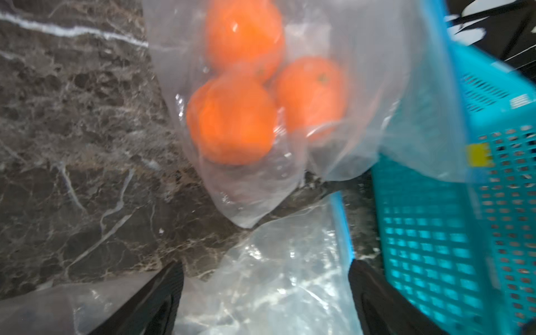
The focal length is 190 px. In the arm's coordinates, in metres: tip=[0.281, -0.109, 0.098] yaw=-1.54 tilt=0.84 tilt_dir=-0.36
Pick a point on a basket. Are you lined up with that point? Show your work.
Basket: at (458, 232)
Going straight down, the gripper lands at: (227, 249)
Offset right in the picture ≈ 0.156 m
Offset up in the picture ≈ 0.014 m
Picture right, in the arm's axes = (cos(yaw), sin(yaw)) = (cos(-1.54), sin(-1.54)) = (0.031, -1.000)
Picture up, in the arm's axes = (-sin(yaw), cos(yaw)) = (1.000, 0.031)
Move = offset right × picture right + offset up × picture up = 0.156 × (0.031, -1.000) + 0.014 × (1.000, 0.031) = (0.019, -0.156) m
Target = tip + move = (0.281, -0.109) + (0.019, -0.156) = (0.300, -0.265) m
Distance to move = √(0.019² + (-0.156)²) = 0.157 m
Lined up (within 0.02 m)? 0.157 ≥ 0.02, so no
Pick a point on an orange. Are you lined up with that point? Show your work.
Orange: at (244, 34)
Going straight down, the gripper lands at: (227, 249)
Offset right in the picture ≈ -0.009 m, ignoring height (the point only appears right of the landing spot because of the viewpoint)
Offset up in the picture ≈ 0.157 m
Picture right, in the arm's axes = (cos(yaw), sin(yaw)) = (cos(-1.54), sin(-1.54)) = (0.031, -1.000)
Picture up, in the arm's axes = (-sin(yaw), cos(yaw)) = (1.000, 0.031)
Move = offset right × picture right + offset up × picture up = -0.009 × (0.031, -1.000) + 0.157 × (1.000, 0.031) = (0.157, 0.014) m
Target = tip + move = (0.281, -0.109) + (0.157, 0.014) = (0.438, -0.095) m
Distance to move = √(0.157² + 0.014²) = 0.158 m
Lined up (within 0.02 m)? 0.158 ≥ 0.02, so no
